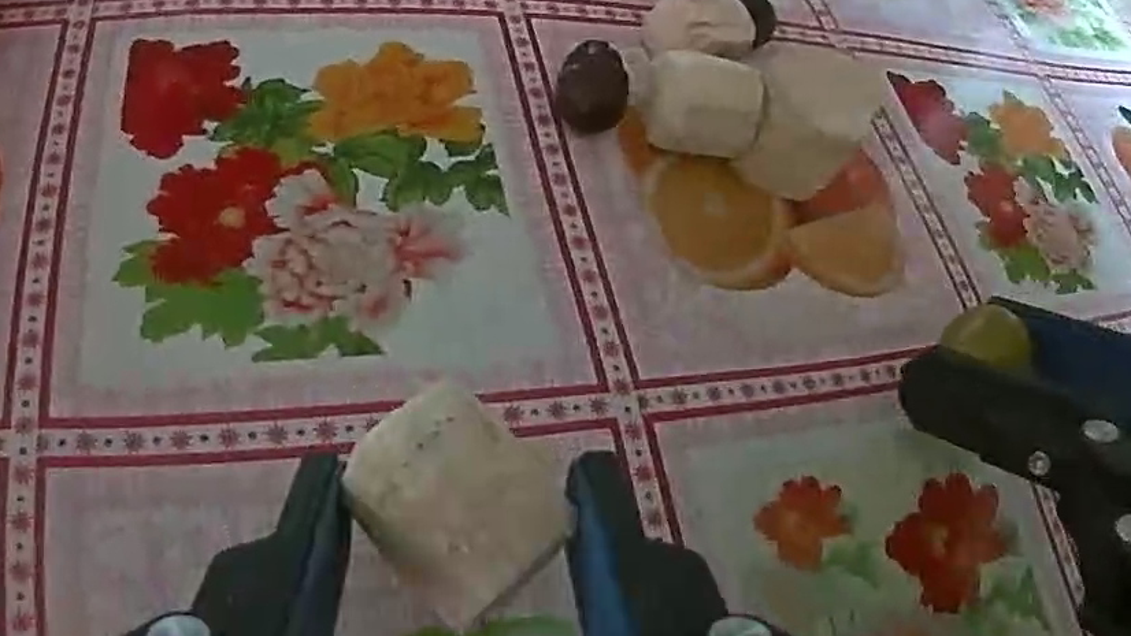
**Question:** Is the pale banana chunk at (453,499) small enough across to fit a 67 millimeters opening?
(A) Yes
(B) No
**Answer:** (A) Yes

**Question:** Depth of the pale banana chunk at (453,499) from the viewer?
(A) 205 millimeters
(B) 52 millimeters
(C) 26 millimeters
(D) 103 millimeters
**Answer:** (D) 103 millimeters

